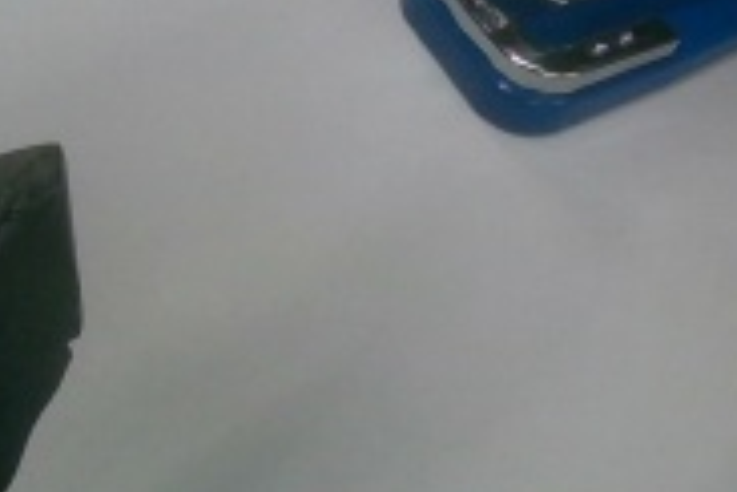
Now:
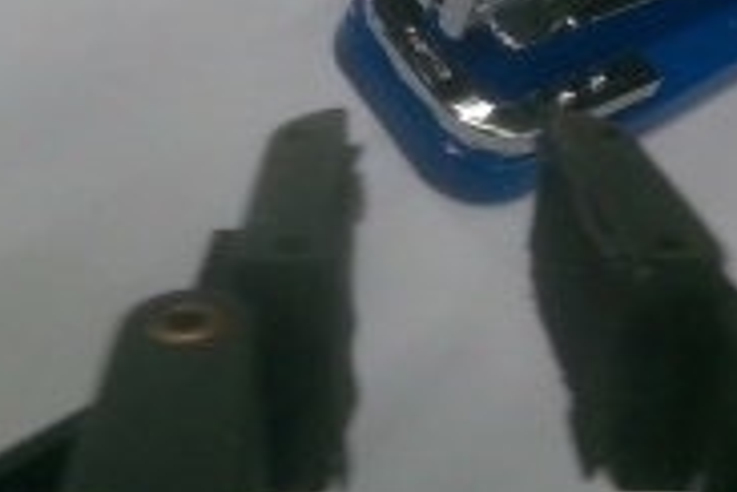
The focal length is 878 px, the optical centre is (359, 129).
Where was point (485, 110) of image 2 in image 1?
[532, 54]
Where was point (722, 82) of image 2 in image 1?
[729, 50]
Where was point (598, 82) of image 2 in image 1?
[626, 39]
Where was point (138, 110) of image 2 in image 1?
[238, 44]
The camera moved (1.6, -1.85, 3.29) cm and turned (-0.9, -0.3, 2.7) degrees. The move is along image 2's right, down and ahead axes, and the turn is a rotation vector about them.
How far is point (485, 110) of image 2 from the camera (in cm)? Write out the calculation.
Same point in image 1: (532, 54)
Lens distortion: small
Corrected for the turn = (532, 54) rotated by (0.9, 0.3, -2.7) degrees = (533, 32)
Disparity in y = 32 - 110 = -78 px
Pixels from centre = 32 - 129 = -97 px
Depth = (focal length * move down - pixels from centre * move ahead) / disparity = (878 * (-1.85) - (-97) * 3.29) / (-78) = (-1624.3 - (-319.13)) / (-78) = -1305.17 / (-78) = 16.7 cm
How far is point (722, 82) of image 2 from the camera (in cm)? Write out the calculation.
Same point in image 1: (729, 50)
Lens distortion: small
Corrected for the turn = (729, 50) rotated by (0.9, 0.3, -2.7) degrees = (731, 18)
Disparity in y = 18 - 82 = -64 px
Pixels from centre = 18 - 129 = -111 px
Depth = (focal length * move down - pixels from centre * move ahead) / disparity = (878 * (-1.85) - (-111) * 3.29) / (-64) = (-1624.3 - (-365.19)) / (-64) = -1259.11 / (-64) = 19.7 cm
